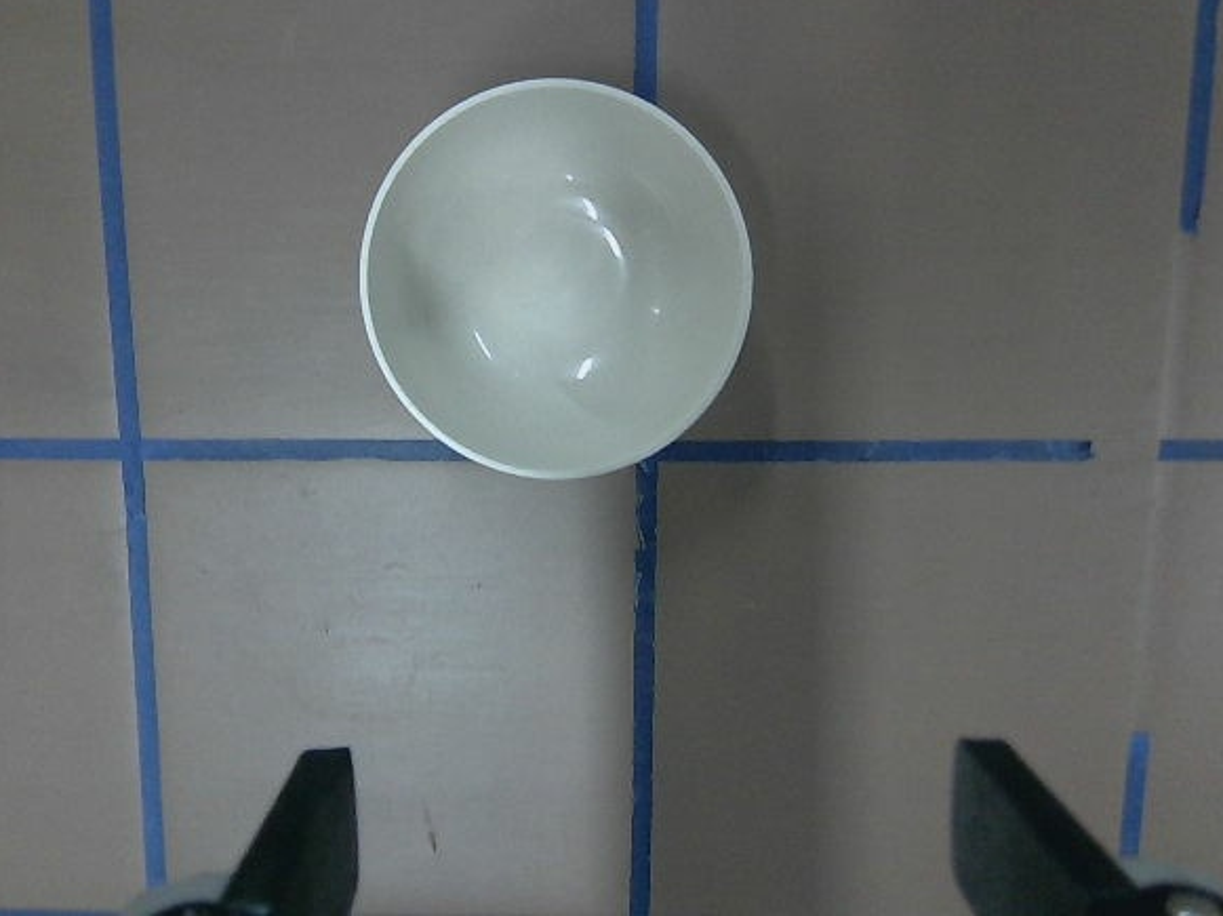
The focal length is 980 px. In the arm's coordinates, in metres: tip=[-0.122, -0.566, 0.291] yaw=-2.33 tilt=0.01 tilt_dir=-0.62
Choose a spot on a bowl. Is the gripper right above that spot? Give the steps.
Bowl: pixel (558, 268)
Where the gripper would land: (604, 472)
Offset right in the image: about -0.019 m
Offset up in the image: about 0.095 m
Image right, in the arm's axes = (cos(yaw), sin(yaw)) = (cos(-2.33), sin(-2.33)) = (-0.688, -0.725)
Image up, in the arm's axes = (-sin(yaw), cos(yaw)) = (0.725, -0.688)
Move = offset right * image right + offset up * image up = -0.019 * (-0.688, -0.725) + 0.095 * (0.725, -0.688) = (0.082, -0.052) m
New position = tip + move = (-0.122, -0.566) + (0.082, -0.052) = (-0.040, -0.618) m
Length of the move = sqrt(0.082^2 + (-0.052)^2) = 0.097 m
Lined up (within 0.02 m)? 0.097 >= 0.02, so no
